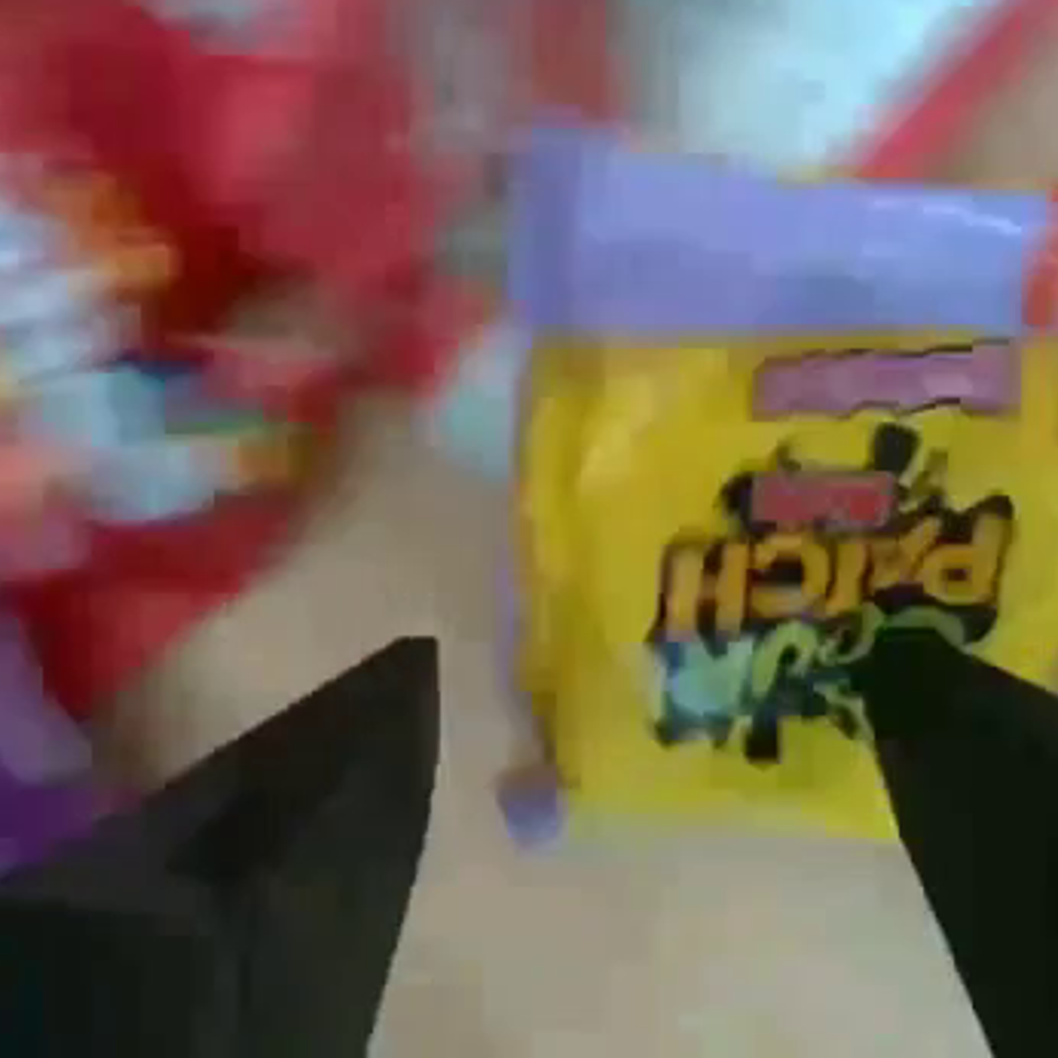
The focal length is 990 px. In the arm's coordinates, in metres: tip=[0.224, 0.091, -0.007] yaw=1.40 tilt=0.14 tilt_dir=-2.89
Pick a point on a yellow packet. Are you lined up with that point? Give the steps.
Yellow packet: at (845, 554)
Spot straight below the gripper: (676, 679)
Error right in the image ≈ 0.017 m
Error up in the image ≈ 0.016 m
Image right, in the arm's axes = (cos(yaw), sin(yaw)) = (cos(1.40), sin(1.40)) = (0.170, 0.985)
Image up, in the arm's axes = (-sin(yaw), cos(yaw)) = (-0.985, 0.170)
Move = error right × image right + error up × image up = 0.017 × (0.170, 0.985) + 0.016 × (-0.985, 0.170) = (-0.013, 0.019) m
New position = tip + move = (0.224, 0.091) + (-0.013, 0.019) = (0.211, 0.110) m
Distance to move = √((-0.013)² + 0.019²) = 0.023 m
Lined up (within 0.02 m)? 0.023 ≥ 0.02, so no
